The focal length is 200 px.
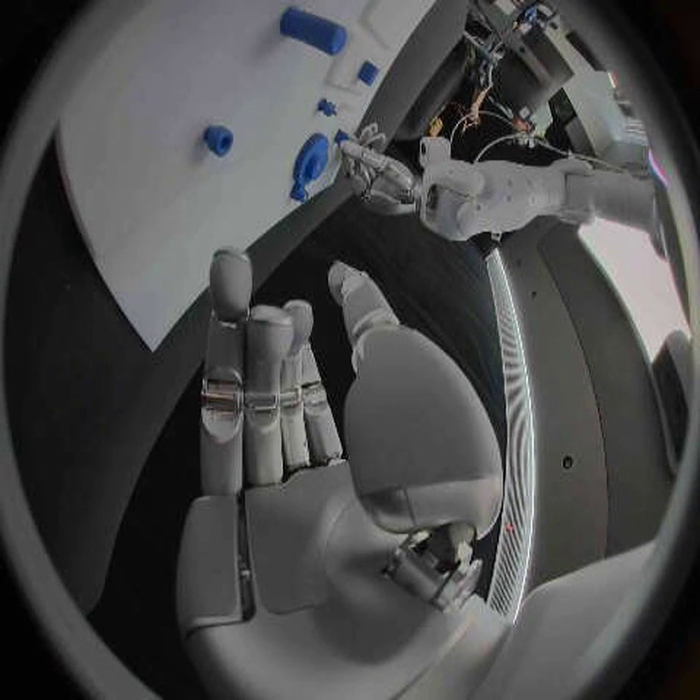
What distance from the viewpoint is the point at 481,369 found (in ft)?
3.679

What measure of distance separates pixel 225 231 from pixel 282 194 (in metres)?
0.093

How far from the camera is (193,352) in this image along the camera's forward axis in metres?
0.225

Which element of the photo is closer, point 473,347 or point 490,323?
point 473,347

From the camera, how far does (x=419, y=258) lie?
1196 millimetres

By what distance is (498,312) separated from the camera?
1.688 metres

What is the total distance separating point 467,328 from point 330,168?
1.268 meters

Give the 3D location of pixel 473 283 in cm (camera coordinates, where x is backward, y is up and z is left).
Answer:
(-160.5, 50.8, -123.4)

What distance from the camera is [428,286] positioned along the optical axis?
1115 millimetres

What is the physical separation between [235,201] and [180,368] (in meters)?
0.187

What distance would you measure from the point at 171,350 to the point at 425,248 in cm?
151.0

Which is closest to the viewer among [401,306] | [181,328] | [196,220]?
[196,220]

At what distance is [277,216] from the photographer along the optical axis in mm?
238

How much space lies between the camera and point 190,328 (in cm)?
19.4

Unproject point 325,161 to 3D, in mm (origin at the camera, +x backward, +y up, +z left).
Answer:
(-212, 199, 24)

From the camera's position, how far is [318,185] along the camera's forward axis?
11.76 inches

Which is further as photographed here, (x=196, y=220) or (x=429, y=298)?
(x=429, y=298)

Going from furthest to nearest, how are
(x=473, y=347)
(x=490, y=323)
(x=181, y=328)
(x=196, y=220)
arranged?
(x=490, y=323) > (x=473, y=347) > (x=181, y=328) > (x=196, y=220)

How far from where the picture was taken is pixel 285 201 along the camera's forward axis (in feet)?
0.752

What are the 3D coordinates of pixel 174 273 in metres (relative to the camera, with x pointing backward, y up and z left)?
(-0.117, 0.049, 0.136)

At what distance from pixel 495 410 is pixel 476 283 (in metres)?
1.091

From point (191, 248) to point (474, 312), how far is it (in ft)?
5.662
